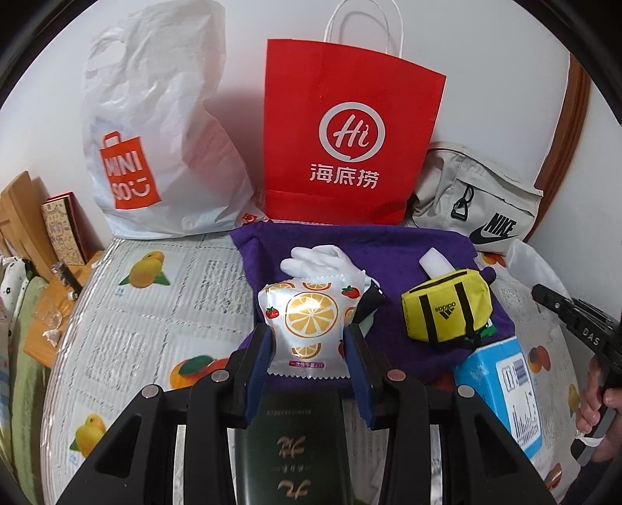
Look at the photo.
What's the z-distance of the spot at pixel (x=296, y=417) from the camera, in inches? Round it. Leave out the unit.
6

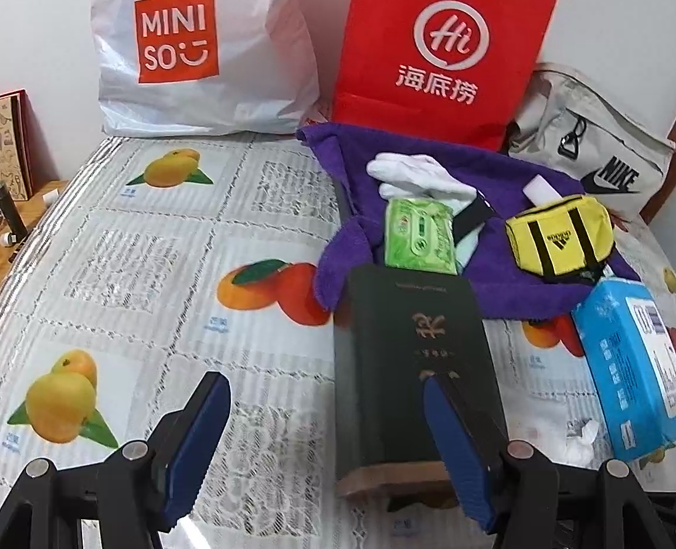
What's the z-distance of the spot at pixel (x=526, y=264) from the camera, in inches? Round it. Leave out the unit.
12

